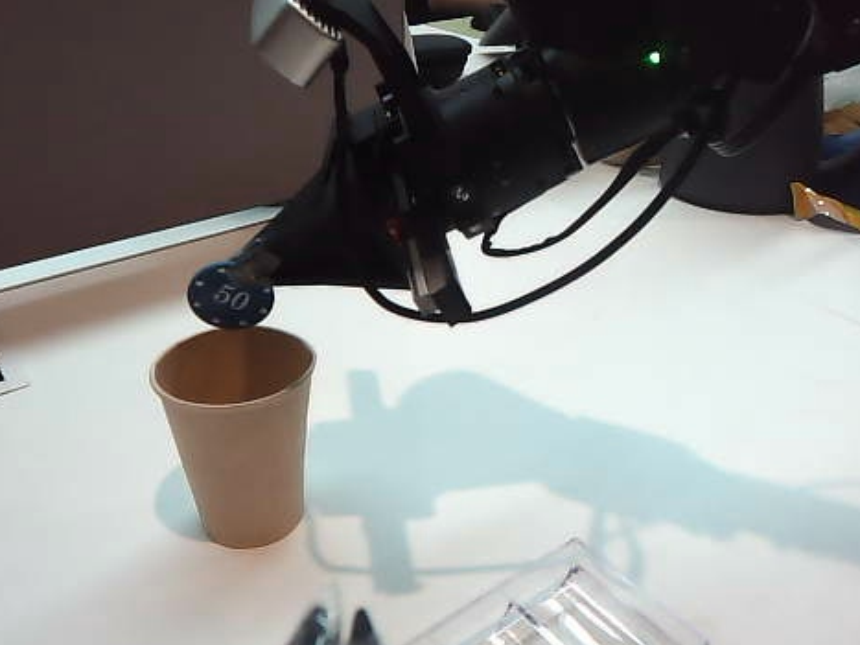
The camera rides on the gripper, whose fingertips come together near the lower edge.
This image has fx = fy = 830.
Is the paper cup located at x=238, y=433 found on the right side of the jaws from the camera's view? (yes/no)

no

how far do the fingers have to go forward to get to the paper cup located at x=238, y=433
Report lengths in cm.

approx. 23 cm

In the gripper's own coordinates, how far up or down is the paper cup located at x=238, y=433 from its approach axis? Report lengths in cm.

down: 15 cm

